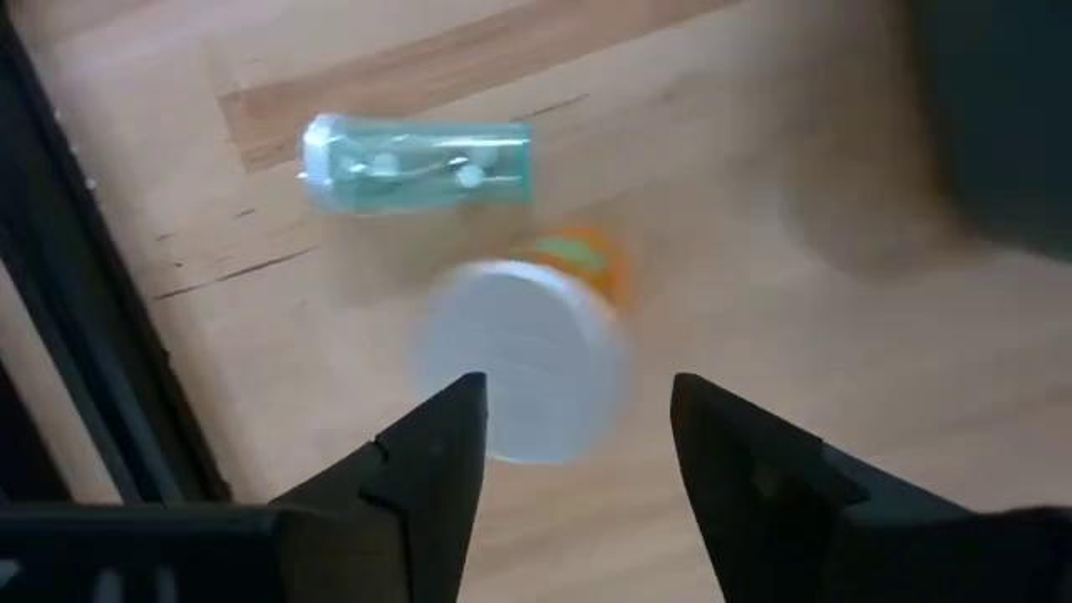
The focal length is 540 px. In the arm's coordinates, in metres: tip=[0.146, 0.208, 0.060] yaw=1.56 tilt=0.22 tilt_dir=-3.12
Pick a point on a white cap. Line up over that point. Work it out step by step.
White cap: pixel (523, 327)
Where the gripper would land: (586, 389)
Offset right in the picture ≈ -0.014 m
Offset up in the picture ≈ 0.014 m
Picture right, in the arm's axes = (cos(yaw), sin(yaw)) = (cos(1.56), sin(1.56)) = (0.011, 1.000)
Picture up, in the arm's axes = (-sin(yaw), cos(yaw)) = (-1.000, 0.011)
Move = offset right × picture right + offset up × picture up = -0.014 × (0.011, 1.000) + 0.014 × (-1.000, 0.011) = (-0.014, -0.014) m
Goal = tip + move = (0.146, 0.208) + (-0.014, -0.014) = (0.132, 0.194) m
Length of the move = √((-0.014)² + (-0.014)²) = 0.01980 m
Lined up before the move (within 0.02 m)? 0.01980 < 0.02, so yes
